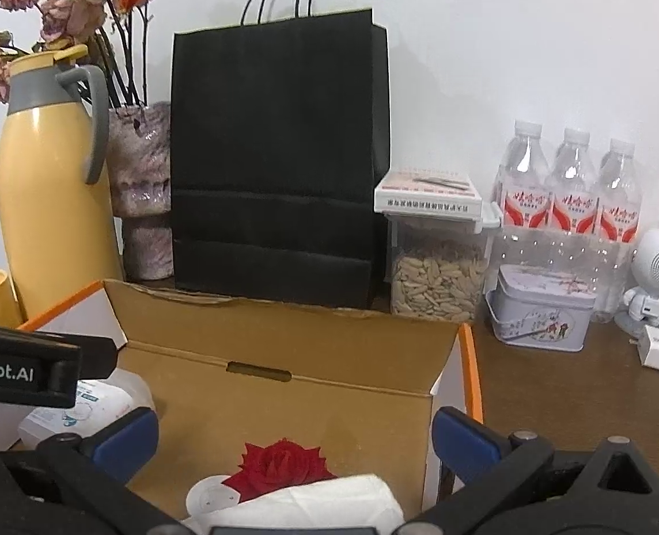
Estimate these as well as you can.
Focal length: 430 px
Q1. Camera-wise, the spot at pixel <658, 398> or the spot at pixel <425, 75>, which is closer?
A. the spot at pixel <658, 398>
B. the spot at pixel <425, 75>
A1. A

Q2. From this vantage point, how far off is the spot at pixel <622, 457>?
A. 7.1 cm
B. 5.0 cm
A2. A

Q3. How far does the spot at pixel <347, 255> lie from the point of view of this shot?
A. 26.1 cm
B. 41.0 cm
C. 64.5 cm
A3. B

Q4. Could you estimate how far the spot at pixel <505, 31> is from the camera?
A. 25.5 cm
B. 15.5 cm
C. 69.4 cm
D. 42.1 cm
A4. D

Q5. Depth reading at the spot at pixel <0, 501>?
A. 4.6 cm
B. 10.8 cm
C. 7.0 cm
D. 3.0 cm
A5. A

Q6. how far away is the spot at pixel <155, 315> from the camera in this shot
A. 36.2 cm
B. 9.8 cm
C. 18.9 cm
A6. A

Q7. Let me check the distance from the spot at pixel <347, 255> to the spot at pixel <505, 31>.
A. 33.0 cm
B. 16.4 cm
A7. A

